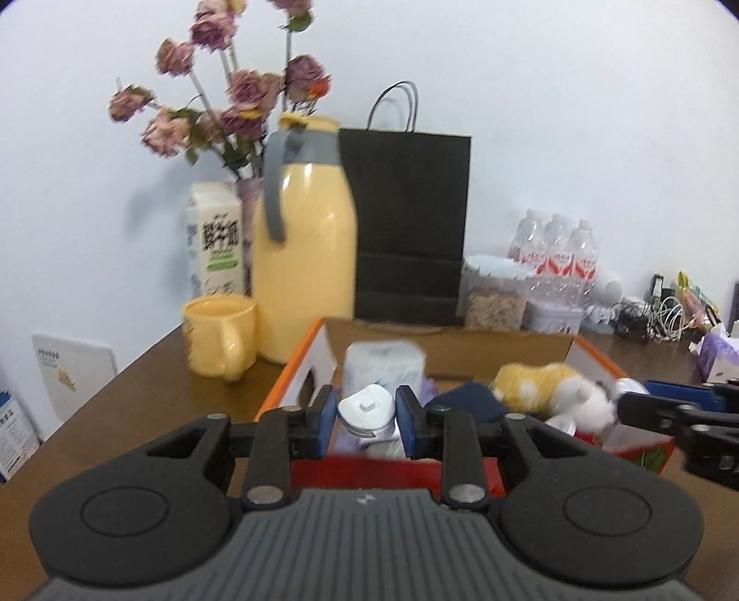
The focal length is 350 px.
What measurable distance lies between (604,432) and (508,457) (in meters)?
0.248

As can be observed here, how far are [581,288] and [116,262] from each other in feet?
3.420

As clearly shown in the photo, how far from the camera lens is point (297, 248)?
392mm

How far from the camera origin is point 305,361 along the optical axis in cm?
31.6

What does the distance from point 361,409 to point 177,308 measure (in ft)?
2.290

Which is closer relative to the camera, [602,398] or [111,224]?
[602,398]

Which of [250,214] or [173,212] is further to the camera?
[173,212]

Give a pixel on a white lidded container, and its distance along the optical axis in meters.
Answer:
(367, 409), 0.140 meters

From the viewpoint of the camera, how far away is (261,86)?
1.222ft

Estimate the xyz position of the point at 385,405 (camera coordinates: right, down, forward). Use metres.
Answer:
(0.008, 0.041, 0.142)

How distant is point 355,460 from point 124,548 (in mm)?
161

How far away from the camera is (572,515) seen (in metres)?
0.046

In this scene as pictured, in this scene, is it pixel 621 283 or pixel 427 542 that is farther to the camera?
pixel 621 283

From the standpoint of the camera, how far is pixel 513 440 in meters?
0.081

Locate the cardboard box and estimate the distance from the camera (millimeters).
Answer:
[444, 354], 406 millimeters

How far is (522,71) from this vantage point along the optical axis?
0.526 m

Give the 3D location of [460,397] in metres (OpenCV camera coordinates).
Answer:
(0.088, 0.082, 0.306)

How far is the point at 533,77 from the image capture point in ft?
1.731

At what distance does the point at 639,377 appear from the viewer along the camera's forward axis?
42.1 centimetres

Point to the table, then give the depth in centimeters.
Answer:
(139, 393), 32.8 centimeters
